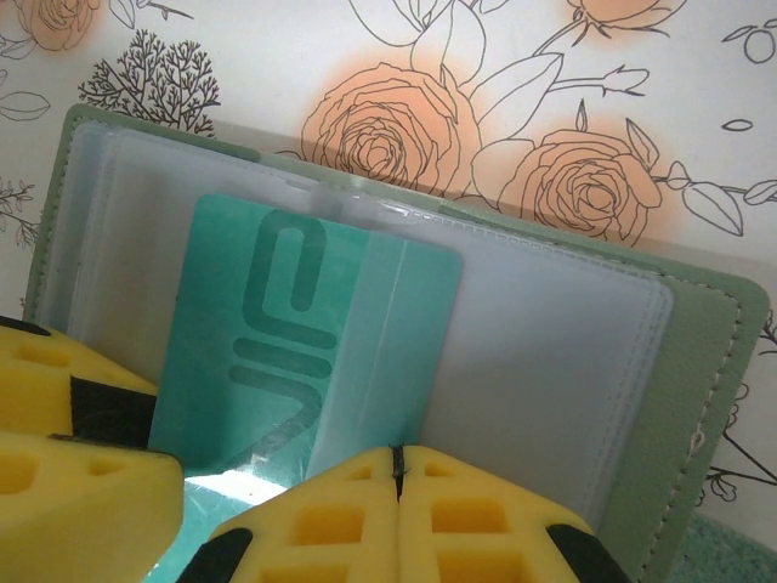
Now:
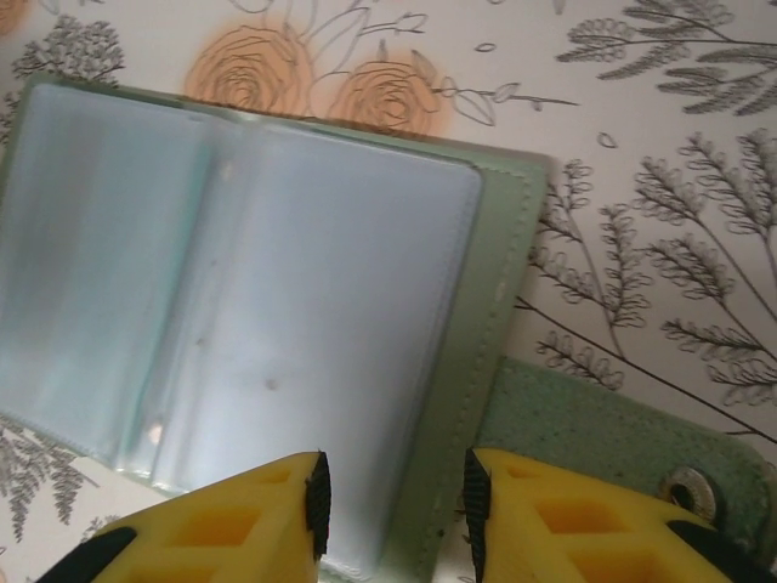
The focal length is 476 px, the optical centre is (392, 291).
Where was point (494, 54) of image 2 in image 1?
[751, 135]
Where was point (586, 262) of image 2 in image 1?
out of view
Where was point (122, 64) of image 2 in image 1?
[216, 100]
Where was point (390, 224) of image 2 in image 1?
[598, 364]
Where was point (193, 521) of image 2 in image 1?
on the gripper
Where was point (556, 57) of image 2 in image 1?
out of view
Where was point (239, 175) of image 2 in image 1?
[387, 274]
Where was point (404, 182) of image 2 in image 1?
[622, 311]
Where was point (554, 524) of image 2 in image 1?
on the gripper
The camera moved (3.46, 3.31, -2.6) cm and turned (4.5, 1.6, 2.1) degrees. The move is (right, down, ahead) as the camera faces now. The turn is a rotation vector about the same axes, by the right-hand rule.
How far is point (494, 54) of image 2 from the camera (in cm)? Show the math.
Match in image 1: (751, 135)
Lens distortion: small
Corrected for the turn = (751, 135) rotated by (-4.5, -1.6, -2.1) degrees = (718, 166)
Disparity in x = 718 - 494 = 224 px
Pixels from centre = 718 - 392 = 326 px
Depth = (focal length · move right - pixels from centre · move ahead) / disparity = (476 · 3.46 - 326 · (-2.6)) / 224 = (1646.96 - (-847.6)) / 224 = 2494.56 / 224 = 11.1 cm
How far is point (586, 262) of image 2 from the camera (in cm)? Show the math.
Match in image 1: out of view, so can't triangulate
Depth ≈ 10.2 cm
